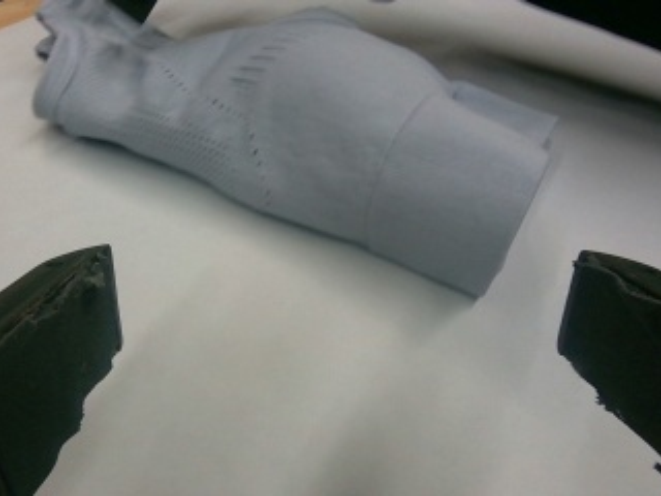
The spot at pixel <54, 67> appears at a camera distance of 23.9 cm.
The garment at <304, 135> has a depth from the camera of 20.2 cm.
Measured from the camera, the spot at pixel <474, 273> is 19.3 cm away.
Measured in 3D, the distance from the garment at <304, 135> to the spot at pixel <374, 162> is 3.4 cm.
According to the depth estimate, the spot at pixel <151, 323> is 18.4 cm from the camera.
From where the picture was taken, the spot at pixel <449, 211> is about 19.0 cm away.
